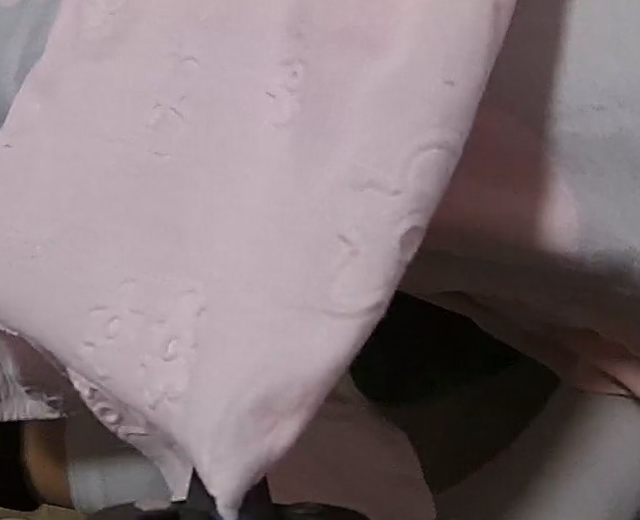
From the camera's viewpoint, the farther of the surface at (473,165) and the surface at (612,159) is the surface at (473,165).
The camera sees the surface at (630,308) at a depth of 17.2 centimeters.
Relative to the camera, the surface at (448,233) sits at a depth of 19.5 centimeters.
